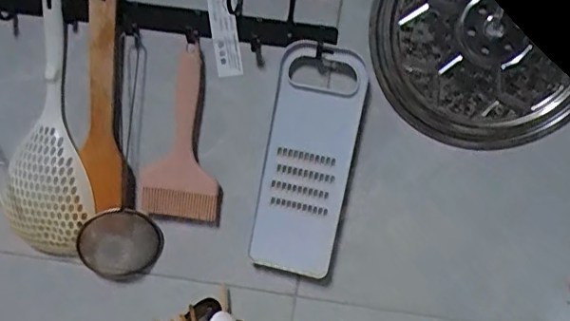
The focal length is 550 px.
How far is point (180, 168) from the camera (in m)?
0.64
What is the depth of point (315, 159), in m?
0.62
